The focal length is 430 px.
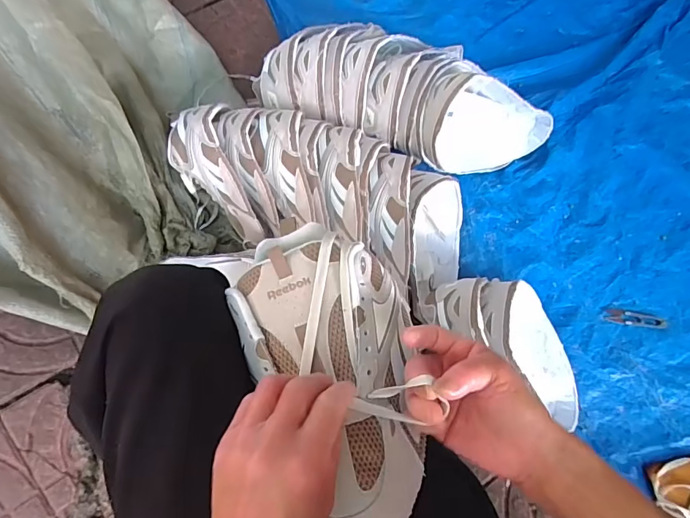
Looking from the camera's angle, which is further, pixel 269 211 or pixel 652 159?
pixel 652 159

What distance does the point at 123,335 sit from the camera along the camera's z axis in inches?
11.36

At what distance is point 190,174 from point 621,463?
802 mm

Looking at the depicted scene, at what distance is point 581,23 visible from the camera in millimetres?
916

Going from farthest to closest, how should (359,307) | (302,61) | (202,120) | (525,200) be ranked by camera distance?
(525,200) > (302,61) > (202,120) > (359,307)

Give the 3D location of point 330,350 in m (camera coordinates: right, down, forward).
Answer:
(-0.011, 0.066, 0.312)

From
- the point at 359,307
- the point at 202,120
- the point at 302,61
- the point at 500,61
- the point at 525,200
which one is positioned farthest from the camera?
the point at 500,61

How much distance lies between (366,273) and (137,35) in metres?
0.699

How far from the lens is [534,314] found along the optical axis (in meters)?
0.686

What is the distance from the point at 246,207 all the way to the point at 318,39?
0.289 meters

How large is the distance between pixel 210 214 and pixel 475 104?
484 millimetres

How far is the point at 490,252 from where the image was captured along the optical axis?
0.764 metres

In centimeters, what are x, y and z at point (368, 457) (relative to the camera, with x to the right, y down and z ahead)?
(1.6, 13.4, 29.2)

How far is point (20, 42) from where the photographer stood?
1.943ft

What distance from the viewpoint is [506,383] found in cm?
27.9

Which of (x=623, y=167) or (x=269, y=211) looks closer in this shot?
(x=269, y=211)

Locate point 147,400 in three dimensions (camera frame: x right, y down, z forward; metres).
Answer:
(-0.130, 0.093, 0.283)

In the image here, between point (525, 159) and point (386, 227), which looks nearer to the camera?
point (386, 227)

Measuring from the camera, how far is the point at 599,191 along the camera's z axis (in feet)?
2.685

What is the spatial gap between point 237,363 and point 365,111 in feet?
1.684

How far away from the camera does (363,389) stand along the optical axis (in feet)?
1.010

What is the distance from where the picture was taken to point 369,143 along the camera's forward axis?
64.1 cm

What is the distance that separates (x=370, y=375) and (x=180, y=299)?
144 millimetres
